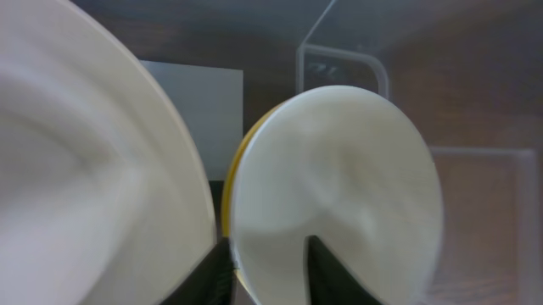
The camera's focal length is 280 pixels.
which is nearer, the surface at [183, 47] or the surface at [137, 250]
the surface at [137, 250]
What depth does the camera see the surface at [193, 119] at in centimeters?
approx. 16.9 cm
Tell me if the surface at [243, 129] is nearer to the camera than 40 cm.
yes
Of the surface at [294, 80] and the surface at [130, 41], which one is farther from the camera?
the surface at [294, 80]
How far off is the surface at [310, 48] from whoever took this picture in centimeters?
approx. 19.8 cm
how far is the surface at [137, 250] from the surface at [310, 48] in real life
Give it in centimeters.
approx. 16.7 cm
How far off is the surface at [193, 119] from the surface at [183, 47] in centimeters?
approx. 4.6 cm
